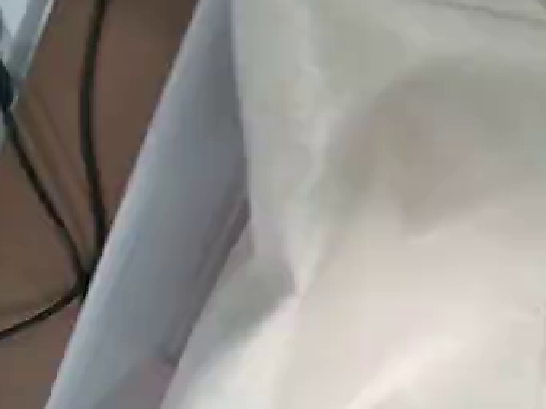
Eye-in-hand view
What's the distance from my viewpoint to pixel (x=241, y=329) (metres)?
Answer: Approximately 0.214 m.
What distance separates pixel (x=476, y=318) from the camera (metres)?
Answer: Approximately 0.200 m.
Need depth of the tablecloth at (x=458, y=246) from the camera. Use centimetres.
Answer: Approximately 19.7 cm.
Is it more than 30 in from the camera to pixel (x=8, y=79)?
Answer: No.
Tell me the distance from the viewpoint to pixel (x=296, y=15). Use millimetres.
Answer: Approximately 188 mm.
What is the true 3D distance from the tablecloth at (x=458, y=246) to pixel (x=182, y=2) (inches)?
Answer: Approximately 8.0 in.
